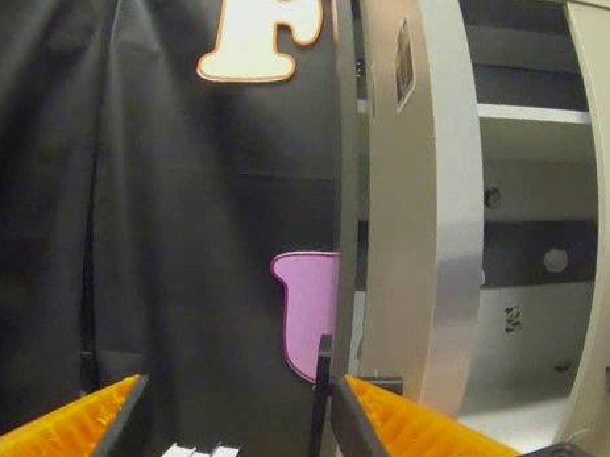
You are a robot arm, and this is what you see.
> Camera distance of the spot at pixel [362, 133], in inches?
15.3
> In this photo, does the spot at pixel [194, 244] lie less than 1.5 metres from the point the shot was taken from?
Yes
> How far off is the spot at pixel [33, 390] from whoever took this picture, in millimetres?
472
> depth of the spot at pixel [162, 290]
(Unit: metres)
0.681
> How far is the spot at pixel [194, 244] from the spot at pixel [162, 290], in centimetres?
10.7
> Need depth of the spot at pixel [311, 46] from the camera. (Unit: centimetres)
66.6
